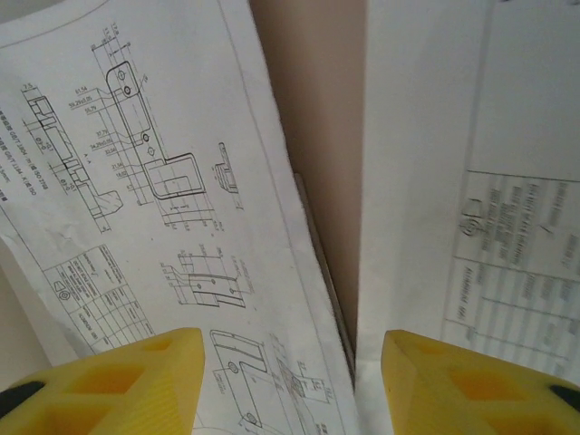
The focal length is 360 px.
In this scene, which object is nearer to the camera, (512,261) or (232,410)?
(512,261)

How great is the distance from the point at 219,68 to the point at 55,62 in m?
0.113

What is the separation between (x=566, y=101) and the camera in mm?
82

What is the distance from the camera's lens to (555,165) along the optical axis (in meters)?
0.086

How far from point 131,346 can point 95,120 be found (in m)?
0.159

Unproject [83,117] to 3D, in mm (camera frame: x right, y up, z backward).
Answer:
(-113, 56, -196)

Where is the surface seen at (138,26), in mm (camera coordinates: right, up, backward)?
(-67, 86, -158)

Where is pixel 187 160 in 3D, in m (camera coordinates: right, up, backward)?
(-0.049, 0.028, -0.173)

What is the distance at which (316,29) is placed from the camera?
11.1cm

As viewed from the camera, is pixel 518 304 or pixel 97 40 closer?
pixel 518 304

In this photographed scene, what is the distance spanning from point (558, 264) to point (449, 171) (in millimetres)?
37

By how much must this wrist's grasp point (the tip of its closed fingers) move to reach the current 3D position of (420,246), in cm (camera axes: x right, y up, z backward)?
(4.2, 2.4, -2.4)

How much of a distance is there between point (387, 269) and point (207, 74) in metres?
0.104

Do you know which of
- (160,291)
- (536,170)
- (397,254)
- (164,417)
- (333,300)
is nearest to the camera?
(164,417)

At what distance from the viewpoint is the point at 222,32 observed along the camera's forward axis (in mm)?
130

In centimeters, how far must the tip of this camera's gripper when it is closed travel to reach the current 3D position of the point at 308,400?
11.4

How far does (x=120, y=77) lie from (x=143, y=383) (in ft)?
0.531

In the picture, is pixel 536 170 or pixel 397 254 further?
pixel 397 254

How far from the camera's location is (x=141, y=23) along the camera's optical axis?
15.6 centimetres

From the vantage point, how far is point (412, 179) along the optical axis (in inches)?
4.32

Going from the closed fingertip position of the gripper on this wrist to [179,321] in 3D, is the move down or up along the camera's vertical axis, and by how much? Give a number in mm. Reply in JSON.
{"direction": "down", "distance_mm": 36}

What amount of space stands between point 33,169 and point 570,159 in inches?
9.67

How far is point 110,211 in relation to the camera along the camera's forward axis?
0.216m

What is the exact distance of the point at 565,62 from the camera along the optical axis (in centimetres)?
8.0

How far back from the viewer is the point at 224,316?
0.208 metres

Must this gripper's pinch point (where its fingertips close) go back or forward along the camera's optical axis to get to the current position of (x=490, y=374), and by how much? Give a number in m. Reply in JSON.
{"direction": "back", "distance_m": 0.025}

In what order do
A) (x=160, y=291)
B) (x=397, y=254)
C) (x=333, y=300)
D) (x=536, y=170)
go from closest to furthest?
(x=536, y=170) < (x=397, y=254) < (x=333, y=300) < (x=160, y=291)
